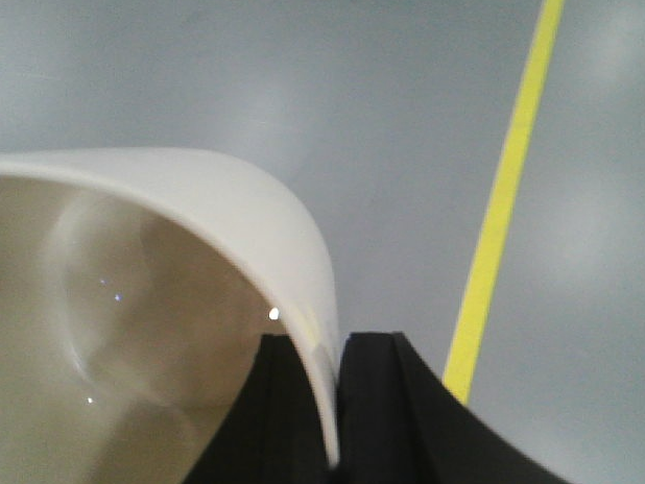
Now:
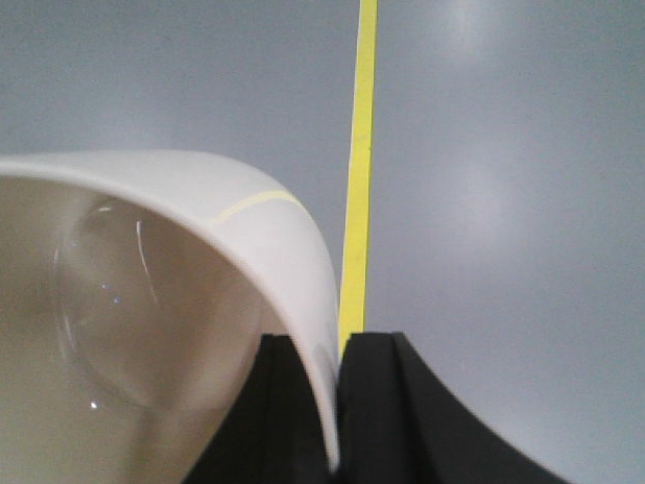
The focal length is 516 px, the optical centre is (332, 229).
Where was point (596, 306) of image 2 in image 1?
out of view
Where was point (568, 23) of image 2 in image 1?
out of view
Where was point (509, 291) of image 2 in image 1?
[637, 359]
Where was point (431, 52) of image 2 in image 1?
[617, 88]
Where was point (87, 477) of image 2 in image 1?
hidden
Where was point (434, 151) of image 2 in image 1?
[593, 192]
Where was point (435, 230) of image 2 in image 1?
[573, 272]
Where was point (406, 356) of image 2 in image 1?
on the gripper
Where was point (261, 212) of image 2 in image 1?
moved
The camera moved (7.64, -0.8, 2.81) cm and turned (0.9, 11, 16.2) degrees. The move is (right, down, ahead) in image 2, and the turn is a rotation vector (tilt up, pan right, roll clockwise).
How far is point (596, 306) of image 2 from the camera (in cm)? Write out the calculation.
In image 1: out of view, so can't triangulate
Estimated depth: about 115.6 cm
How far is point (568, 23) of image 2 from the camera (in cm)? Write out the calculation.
In image 1: out of view, so can't triangulate
Estimated depth: about 166.1 cm
